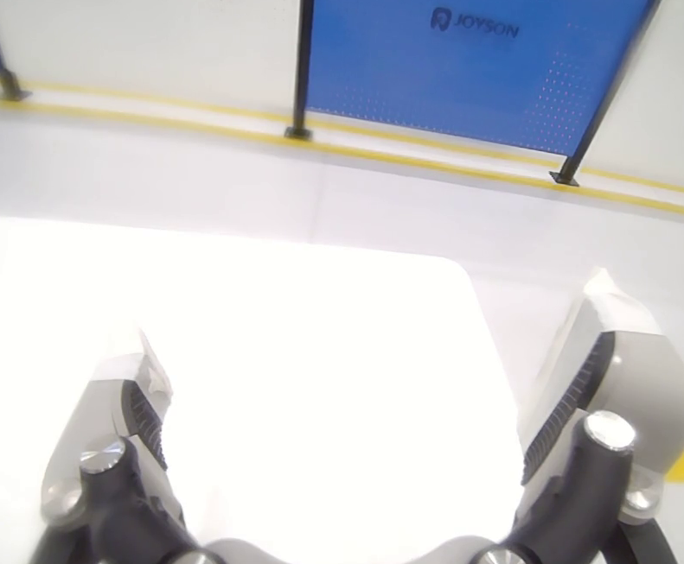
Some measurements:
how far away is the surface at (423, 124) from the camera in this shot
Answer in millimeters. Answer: I'd estimate 2054 millimeters.
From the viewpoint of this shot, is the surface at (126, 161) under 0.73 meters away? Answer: No
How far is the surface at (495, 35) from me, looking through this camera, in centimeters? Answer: The camera is 176.8 centimeters from the surface at (495, 35).
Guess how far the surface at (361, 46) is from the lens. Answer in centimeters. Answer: Approximately 185.0 centimeters.
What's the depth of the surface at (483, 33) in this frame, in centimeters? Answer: I'd say 176.7 centimeters.
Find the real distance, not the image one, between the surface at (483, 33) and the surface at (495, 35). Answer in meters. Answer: Best guess: 0.050 meters.
